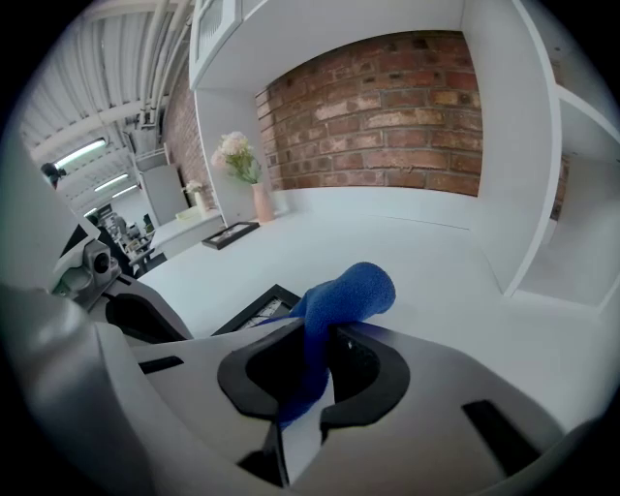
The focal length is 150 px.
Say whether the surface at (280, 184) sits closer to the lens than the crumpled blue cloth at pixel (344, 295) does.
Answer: No
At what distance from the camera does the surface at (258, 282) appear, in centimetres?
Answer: 21.4
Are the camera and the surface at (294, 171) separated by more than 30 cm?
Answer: Yes
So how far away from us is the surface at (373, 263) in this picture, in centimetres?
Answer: 22.0
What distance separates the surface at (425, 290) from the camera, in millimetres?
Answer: 156
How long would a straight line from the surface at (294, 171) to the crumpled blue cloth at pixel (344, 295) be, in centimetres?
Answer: 59.2
